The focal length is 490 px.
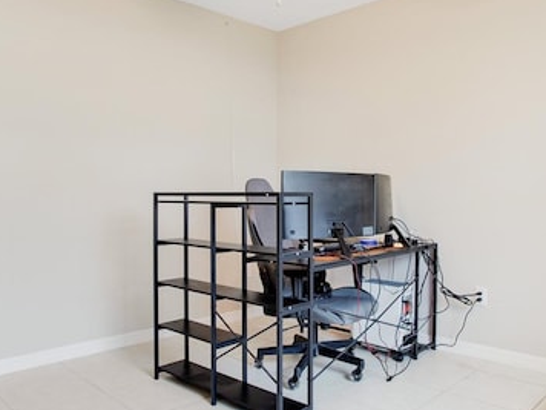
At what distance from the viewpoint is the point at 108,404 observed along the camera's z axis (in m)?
2.66

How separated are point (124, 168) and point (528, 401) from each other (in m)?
2.98

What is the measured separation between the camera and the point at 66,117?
3319mm

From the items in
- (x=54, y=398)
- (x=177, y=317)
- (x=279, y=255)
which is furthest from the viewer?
(x=177, y=317)

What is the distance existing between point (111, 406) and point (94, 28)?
247cm

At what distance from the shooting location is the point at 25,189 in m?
3.15

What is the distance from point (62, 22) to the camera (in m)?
3.28

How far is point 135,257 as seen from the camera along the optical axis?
3682 millimetres

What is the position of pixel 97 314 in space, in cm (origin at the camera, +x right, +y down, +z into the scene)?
(-124, 77, 350)

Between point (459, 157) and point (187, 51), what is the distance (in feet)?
7.48

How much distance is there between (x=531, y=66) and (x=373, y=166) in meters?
1.33

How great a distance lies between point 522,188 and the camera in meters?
3.12

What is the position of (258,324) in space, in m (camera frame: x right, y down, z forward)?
(-0.12, 1.02, 4.18)

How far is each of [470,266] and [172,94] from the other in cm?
258

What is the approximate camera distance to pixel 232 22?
14.0 ft

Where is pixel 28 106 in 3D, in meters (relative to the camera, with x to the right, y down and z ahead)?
(-1.57, -0.63, 3.15)

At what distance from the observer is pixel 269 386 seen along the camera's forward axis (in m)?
2.87

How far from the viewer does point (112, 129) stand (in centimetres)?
354

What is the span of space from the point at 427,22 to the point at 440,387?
2.51m

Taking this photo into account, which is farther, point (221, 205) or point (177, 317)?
point (177, 317)

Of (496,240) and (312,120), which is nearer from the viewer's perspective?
(496,240)

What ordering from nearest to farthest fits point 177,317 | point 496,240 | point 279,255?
1. point 279,255
2. point 496,240
3. point 177,317
